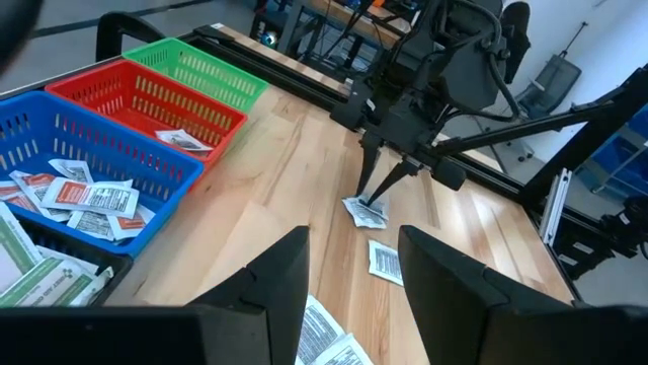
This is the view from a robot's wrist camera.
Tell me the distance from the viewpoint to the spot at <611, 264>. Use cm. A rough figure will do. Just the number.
262
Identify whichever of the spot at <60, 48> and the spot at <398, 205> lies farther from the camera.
spot at <60, 48>
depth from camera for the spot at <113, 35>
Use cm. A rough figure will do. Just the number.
49
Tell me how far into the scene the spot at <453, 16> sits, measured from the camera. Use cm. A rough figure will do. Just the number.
36
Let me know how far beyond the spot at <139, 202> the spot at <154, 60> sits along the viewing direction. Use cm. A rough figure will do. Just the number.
13
